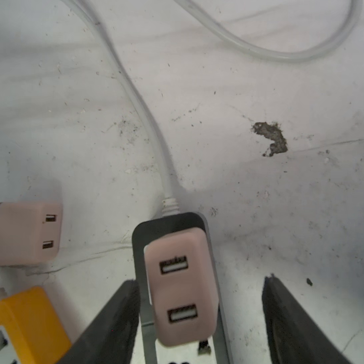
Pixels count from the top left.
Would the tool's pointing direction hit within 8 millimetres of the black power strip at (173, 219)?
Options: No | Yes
No

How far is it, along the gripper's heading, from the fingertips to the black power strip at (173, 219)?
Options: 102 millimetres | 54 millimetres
54 millimetres

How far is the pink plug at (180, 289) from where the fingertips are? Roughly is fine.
7 millimetres

